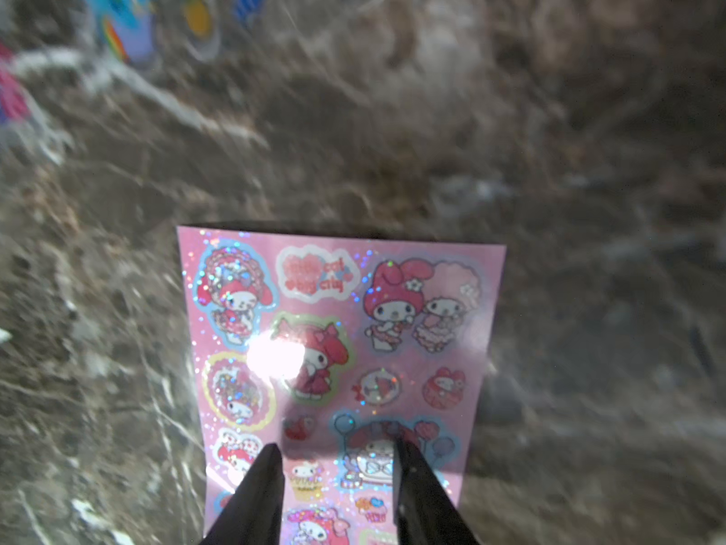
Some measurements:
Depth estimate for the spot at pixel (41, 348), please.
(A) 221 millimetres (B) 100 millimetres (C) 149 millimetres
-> B
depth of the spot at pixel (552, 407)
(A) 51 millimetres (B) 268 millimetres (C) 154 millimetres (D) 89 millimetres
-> D
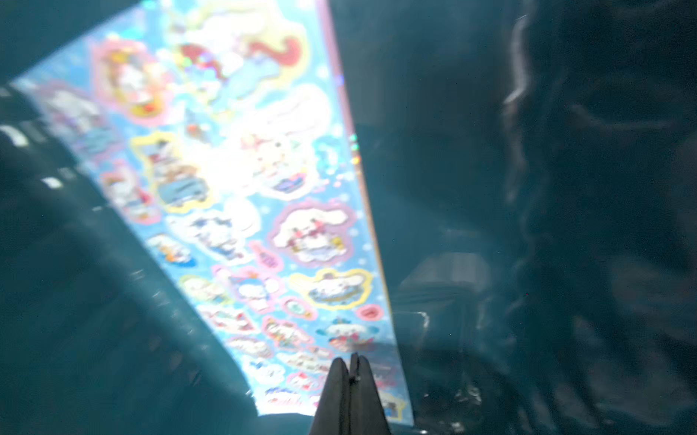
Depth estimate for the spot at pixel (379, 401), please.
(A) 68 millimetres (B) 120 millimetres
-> A
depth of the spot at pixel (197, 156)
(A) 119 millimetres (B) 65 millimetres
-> B
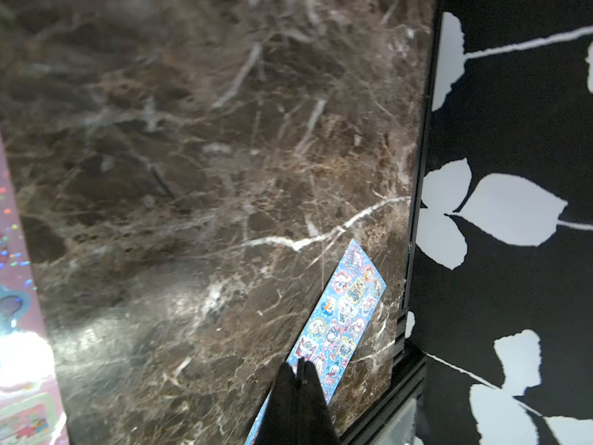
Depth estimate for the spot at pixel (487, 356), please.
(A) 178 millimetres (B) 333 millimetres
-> B
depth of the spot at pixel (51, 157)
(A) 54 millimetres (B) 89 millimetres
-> B
